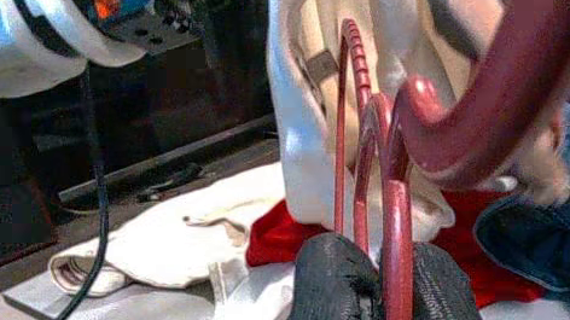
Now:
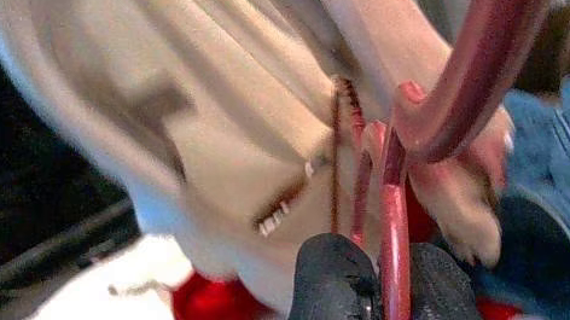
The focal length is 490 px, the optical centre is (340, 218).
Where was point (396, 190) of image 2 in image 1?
on the gripper
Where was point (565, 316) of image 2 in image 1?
out of view
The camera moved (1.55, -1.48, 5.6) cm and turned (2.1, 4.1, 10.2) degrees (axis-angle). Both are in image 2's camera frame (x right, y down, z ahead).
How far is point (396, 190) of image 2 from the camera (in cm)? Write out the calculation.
Match in image 1: it moves with the camera, so can't triangulate
Estimated depth ≈ 8.8 cm
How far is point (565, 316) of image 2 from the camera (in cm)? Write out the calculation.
Match in image 1: out of view, so can't triangulate
Estimated depth ≈ 27.1 cm
